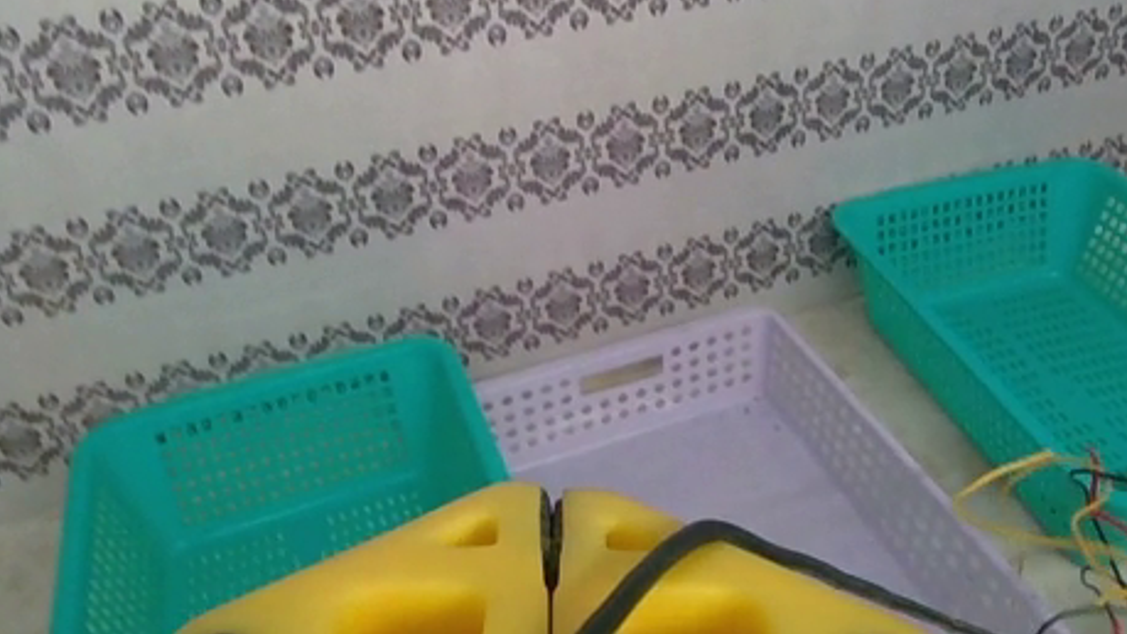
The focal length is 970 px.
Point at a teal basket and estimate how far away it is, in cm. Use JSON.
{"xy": [207, 495], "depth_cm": 68.9}
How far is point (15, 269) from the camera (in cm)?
64.0
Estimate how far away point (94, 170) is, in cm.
62.7
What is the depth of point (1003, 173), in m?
0.84
